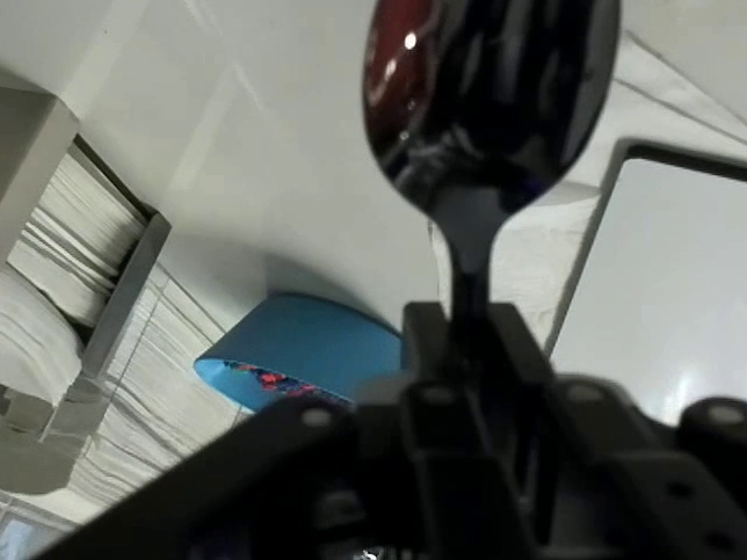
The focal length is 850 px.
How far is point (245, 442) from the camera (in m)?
0.12
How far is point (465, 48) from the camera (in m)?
0.14
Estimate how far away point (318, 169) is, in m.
0.41
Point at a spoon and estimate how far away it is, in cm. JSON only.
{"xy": [491, 43], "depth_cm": 13.9}
